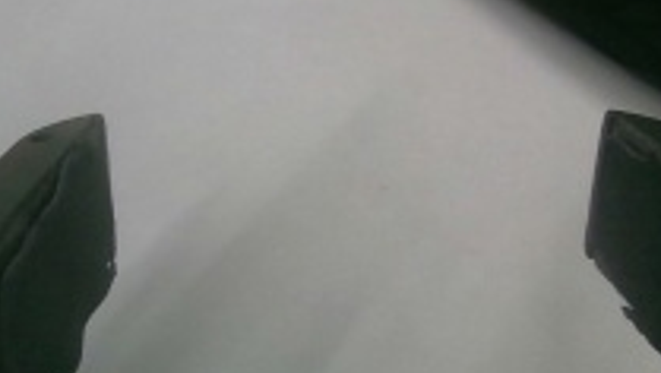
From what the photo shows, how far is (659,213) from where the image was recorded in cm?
8.4

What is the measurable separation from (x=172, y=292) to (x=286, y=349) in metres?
0.023

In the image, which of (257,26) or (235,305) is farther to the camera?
(257,26)

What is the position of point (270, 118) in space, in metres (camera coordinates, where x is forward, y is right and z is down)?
(0.149, -0.013, -0.015)

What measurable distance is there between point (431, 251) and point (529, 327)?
24 millimetres

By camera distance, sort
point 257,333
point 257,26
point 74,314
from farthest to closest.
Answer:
point 257,26 → point 257,333 → point 74,314

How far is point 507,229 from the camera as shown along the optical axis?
6.02 inches

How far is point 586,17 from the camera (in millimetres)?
185

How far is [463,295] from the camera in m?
0.142

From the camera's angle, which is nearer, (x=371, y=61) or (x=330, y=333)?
(x=330, y=333)

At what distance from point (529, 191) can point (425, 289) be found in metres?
0.037

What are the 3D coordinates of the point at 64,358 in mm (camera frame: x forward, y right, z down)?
(80, -31, 20)

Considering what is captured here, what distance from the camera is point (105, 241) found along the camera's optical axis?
0.304ft

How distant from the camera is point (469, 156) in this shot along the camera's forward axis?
15.8 cm

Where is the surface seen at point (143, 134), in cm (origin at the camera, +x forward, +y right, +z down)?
(13.9, -3.9, -1.1)

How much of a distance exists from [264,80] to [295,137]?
16 mm

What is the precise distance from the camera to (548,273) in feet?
0.493

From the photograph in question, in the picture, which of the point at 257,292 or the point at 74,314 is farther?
the point at 257,292

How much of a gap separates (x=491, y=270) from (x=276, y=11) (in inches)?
3.03

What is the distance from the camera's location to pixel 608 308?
0.494 feet

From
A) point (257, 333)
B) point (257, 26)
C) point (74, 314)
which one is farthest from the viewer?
point (257, 26)

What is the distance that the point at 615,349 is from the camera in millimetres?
146

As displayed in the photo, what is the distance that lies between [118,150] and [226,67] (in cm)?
3.2
